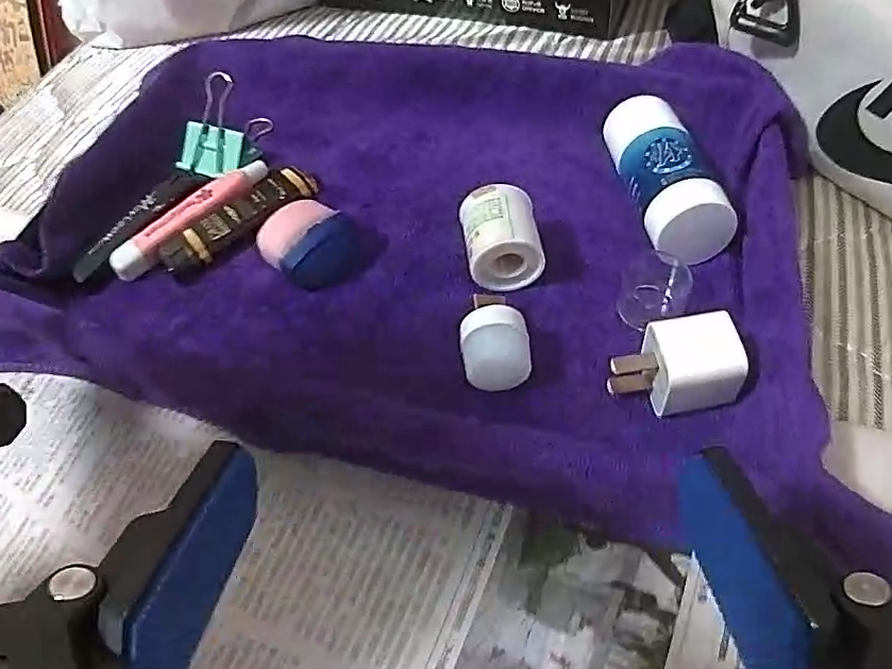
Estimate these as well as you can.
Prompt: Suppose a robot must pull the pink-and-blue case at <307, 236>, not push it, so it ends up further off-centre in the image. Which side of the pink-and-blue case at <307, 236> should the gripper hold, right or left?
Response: left

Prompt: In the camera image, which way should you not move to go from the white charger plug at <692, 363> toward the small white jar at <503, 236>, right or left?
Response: right

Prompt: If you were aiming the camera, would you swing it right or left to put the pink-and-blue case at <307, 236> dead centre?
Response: left

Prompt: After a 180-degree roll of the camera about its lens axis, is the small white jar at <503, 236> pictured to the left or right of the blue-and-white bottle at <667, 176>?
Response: right

